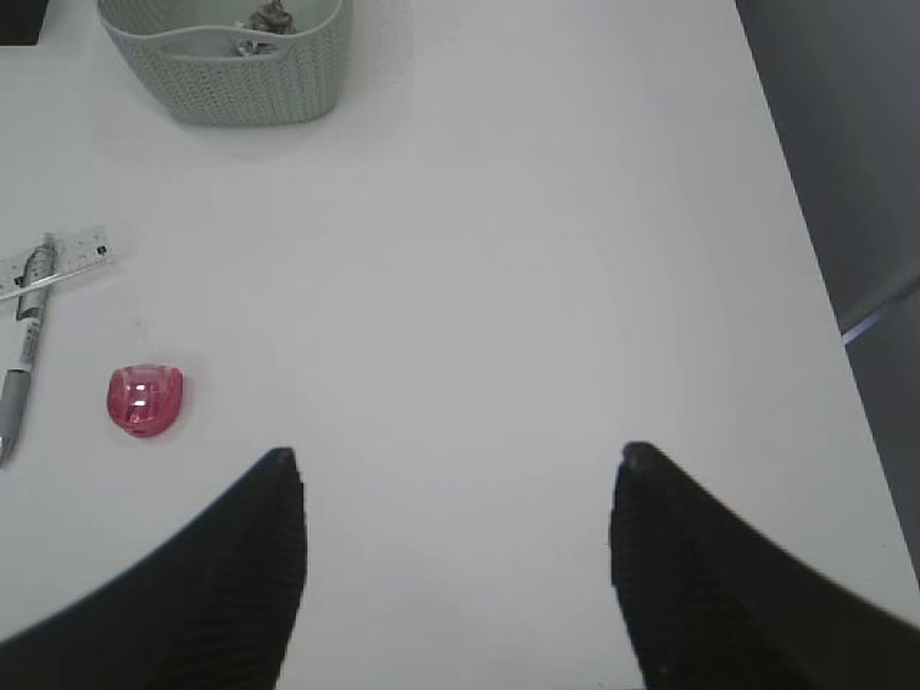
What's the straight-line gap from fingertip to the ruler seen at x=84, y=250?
Approximately 0.41 meters.
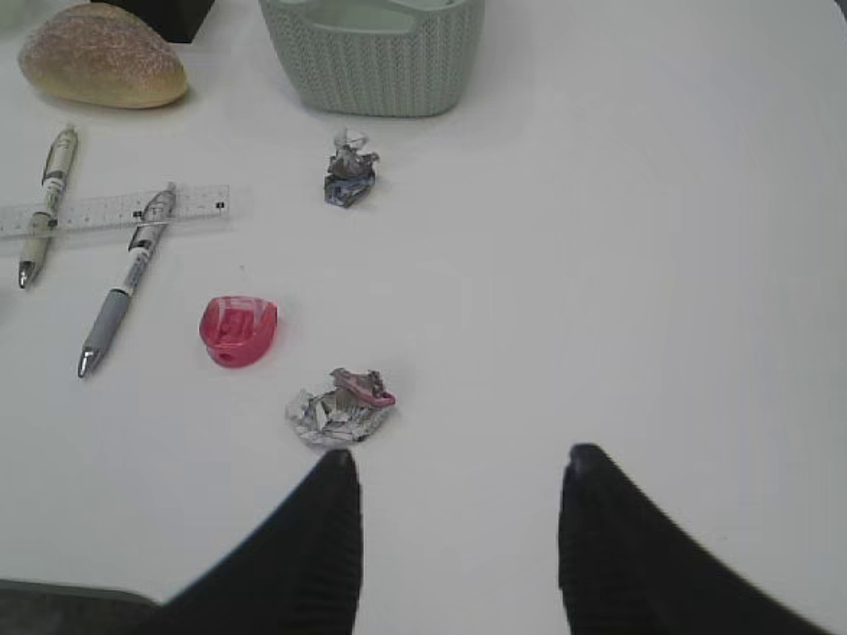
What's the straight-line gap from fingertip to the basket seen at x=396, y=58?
Approximately 0.41 meters.
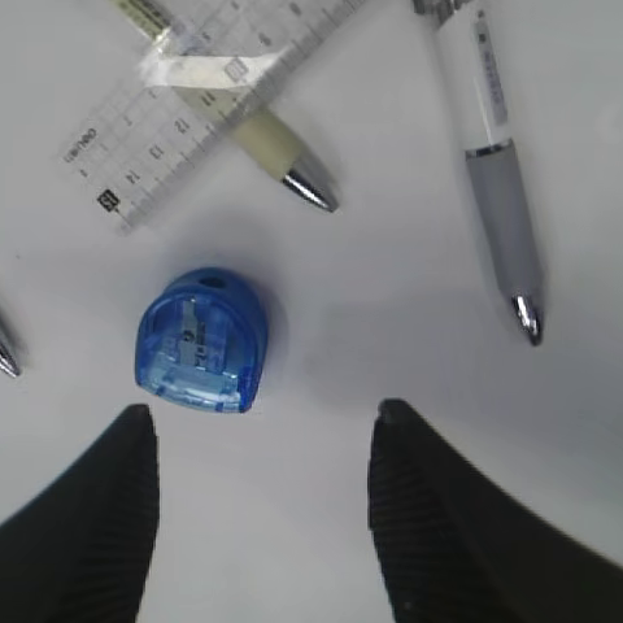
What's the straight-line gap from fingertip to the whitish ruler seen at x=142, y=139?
Approximately 0.09 meters.
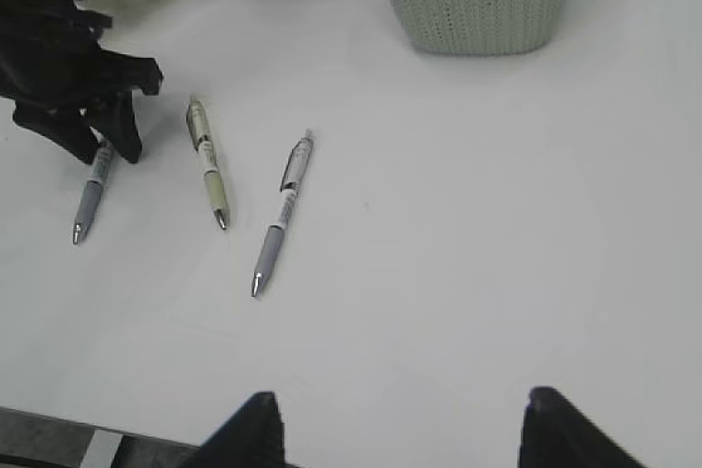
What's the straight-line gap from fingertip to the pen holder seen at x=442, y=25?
Approximately 0.42 meters.
